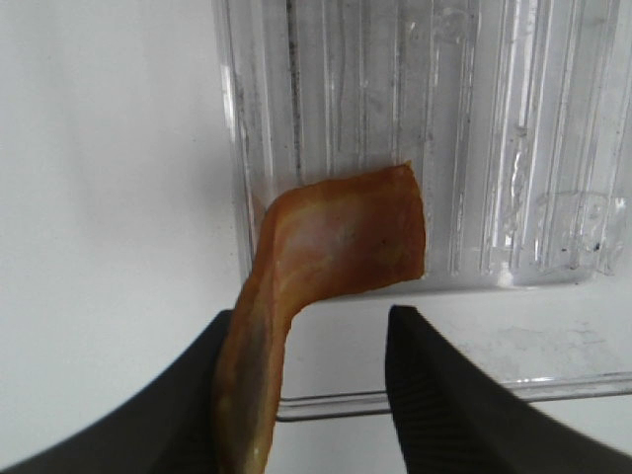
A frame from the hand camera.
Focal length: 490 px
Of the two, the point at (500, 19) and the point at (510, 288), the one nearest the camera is the point at (500, 19).
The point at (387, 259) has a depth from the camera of 6.7 in.
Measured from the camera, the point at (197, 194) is 6.4 in away.
